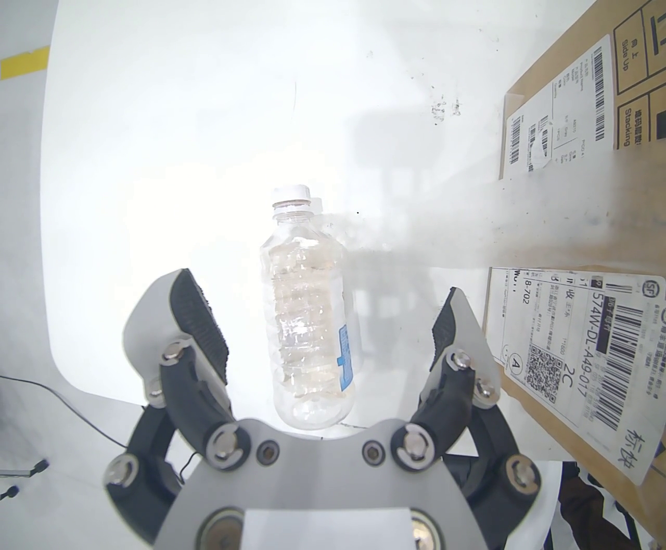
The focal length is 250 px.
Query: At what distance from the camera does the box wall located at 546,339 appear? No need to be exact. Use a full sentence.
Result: From where the picture was taken, the box wall located at 546,339 is about 14 centimetres away.
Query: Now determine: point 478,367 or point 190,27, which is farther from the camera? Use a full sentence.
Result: Between point 478,367 and point 190,27, the one lying at greater depth is point 190,27.
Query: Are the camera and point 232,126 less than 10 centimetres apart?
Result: no
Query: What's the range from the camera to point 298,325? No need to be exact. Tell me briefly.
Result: Along the camera's viewing axis, point 298,325 is 18 centimetres out.
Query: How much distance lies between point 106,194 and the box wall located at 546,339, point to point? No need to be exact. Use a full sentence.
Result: Point 106,194 and the box wall located at 546,339 sit about 39 centimetres from each other.
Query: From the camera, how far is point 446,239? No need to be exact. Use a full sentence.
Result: The estimated depth of point 446,239 from the camera is 21 centimetres.
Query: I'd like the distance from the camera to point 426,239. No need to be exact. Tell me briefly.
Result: The image puts point 426,239 at a depth of 22 centimetres.
